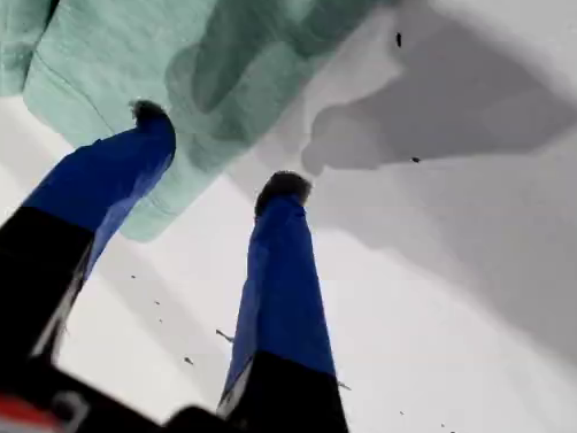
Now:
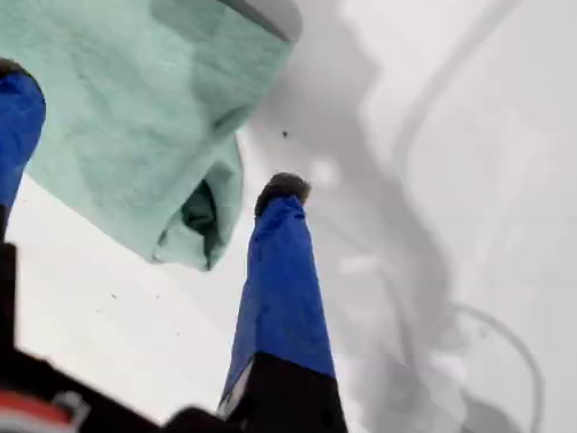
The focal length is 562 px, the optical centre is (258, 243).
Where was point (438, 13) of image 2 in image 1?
out of view
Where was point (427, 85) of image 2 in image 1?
out of view
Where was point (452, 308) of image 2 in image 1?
out of view
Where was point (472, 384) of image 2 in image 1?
out of view
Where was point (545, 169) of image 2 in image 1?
out of view
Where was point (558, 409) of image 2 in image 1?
out of view
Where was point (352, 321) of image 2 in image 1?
out of view
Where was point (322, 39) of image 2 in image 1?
out of view
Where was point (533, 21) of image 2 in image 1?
out of view
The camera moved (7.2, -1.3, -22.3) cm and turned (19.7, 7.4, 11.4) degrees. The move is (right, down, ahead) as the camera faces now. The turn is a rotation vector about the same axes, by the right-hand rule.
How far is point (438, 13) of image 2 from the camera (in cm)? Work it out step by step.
Match in image 1: out of view, so can't triangulate
Estimated depth ≈ 26.7 cm
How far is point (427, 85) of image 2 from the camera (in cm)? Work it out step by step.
Match in image 1: out of view, so can't triangulate
Estimated depth ≈ 28.2 cm
